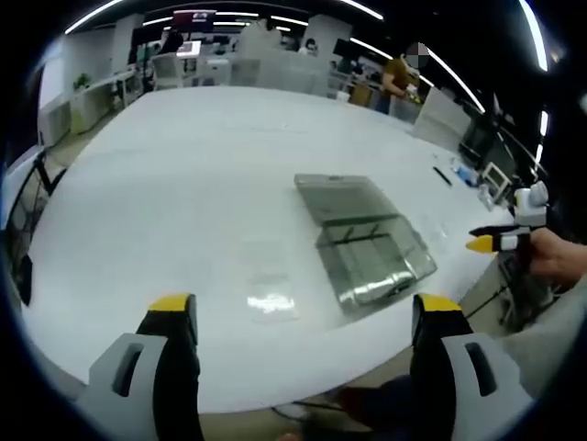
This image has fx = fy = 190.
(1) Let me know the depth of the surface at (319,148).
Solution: 49.8 centimetres or so.
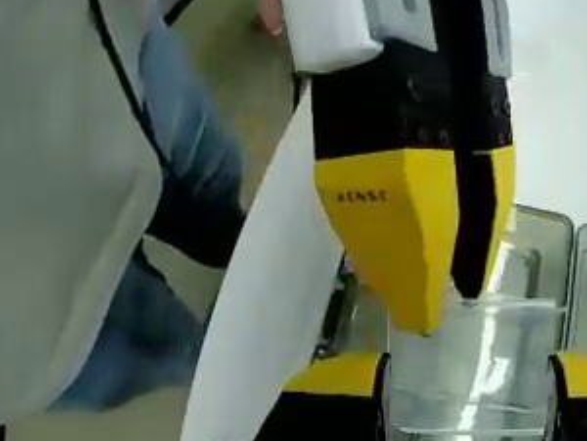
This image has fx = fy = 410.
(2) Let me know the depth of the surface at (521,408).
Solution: 19.2 centimetres or so.
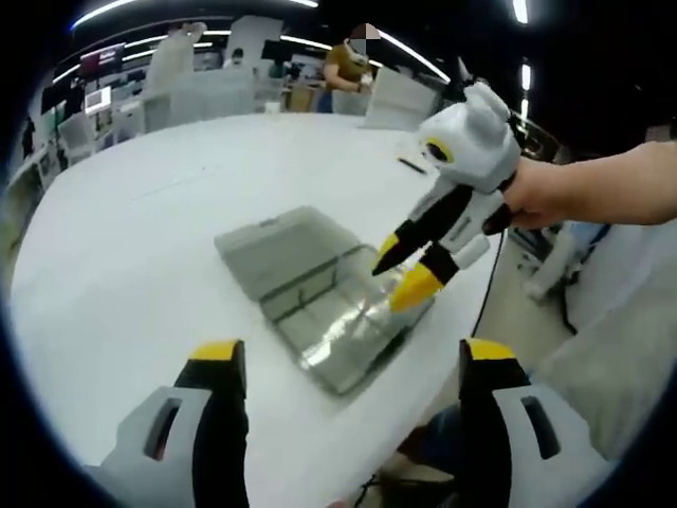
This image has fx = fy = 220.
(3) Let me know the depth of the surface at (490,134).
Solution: 12.4 centimetres or so.
